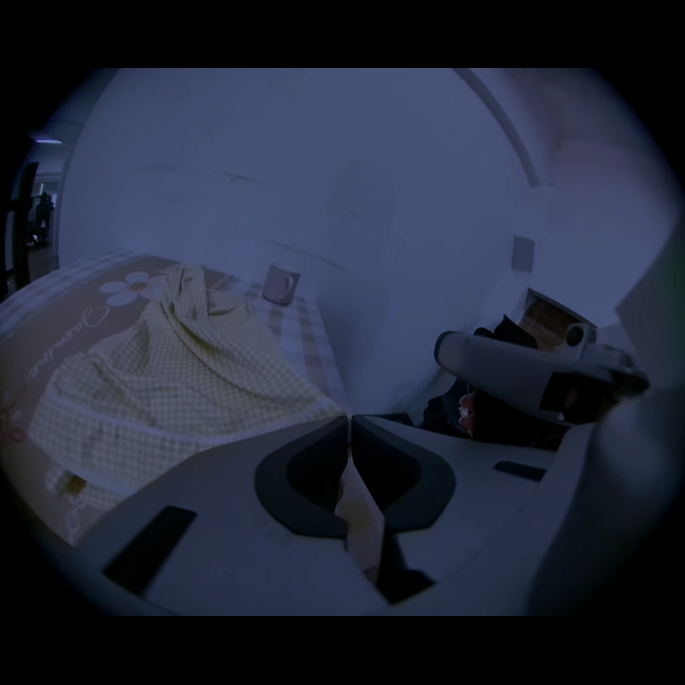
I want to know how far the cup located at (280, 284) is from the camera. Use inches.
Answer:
~14.6 in
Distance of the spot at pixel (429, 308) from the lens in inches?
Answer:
~28.3 in
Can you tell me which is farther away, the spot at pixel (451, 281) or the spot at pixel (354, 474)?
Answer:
The spot at pixel (451, 281)
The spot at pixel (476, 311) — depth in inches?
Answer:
~33.4 in
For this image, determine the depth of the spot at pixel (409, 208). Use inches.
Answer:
~17.6 in
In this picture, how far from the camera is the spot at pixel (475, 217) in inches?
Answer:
~19.9 in
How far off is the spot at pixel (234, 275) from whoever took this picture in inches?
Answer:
~16.7 in
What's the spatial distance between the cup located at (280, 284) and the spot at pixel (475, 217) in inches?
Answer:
~34.5 in
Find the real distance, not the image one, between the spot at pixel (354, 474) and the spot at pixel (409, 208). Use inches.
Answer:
~27.9 in
